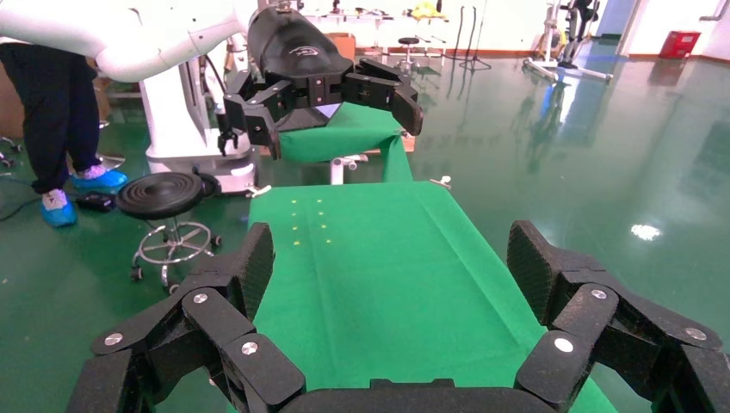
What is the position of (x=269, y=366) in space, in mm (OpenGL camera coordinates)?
(-20, -32, -77)

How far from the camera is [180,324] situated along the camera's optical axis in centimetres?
9.8

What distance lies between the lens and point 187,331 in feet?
0.309

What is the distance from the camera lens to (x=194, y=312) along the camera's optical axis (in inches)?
3.70

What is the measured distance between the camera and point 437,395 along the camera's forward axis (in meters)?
0.068

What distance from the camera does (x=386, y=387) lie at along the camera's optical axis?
7.0 cm

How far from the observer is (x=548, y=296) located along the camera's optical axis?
0.386ft

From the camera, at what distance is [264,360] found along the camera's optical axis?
79 mm

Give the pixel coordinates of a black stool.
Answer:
(168, 194)

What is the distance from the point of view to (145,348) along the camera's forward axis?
0.088 m

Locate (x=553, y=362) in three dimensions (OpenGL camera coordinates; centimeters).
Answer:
(3.8, -3.1, -7.6)
